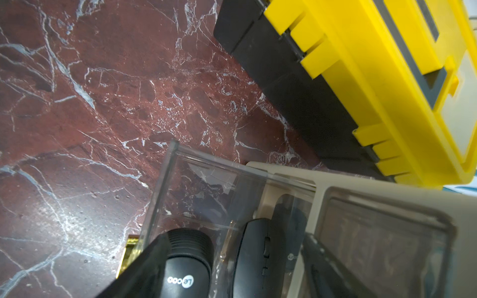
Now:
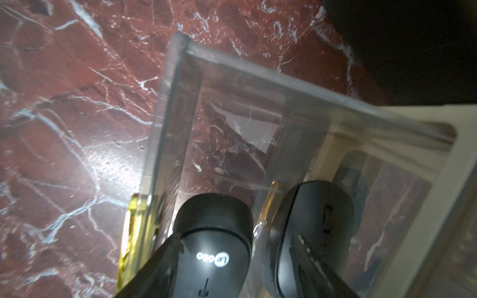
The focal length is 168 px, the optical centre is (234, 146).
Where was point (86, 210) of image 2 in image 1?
[49, 264]
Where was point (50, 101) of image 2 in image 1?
[35, 158]
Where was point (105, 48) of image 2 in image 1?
[96, 116]
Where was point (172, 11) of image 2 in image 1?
[155, 92]
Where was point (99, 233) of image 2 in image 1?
[58, 289]
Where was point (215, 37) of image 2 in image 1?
[187, 110]
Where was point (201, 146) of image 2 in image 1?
[172, 193]
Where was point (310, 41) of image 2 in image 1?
[257, 113]
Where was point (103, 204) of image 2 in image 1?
[69, 255]
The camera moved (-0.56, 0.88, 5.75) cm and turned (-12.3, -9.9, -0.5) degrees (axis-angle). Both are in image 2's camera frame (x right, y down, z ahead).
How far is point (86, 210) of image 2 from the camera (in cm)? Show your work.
In image 1: (49, 264)
Lens distortion: small, but non-square pixels can throw off triangulation
Depth by eye ~ 19.7 cm
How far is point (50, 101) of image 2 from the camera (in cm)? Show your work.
In image 1: (35, 158)
Lens distortion: small
Corrected for the turn = (35, 158) rotated by (12.3, 9.9, 0.5) degrees = (92, 121)
Shift in x = 92 - 50 = 42 px
Pixels from centre = 92 - 234 = -142 px
Depth = (focal length * move right - pixels from centre * move ahead) / shift = (168 * (-0.56) - (-142) * 5.75) / 42 = (-94.08 - (-816.5)) / 42 = 722.42 / 42 = 17.2 cm
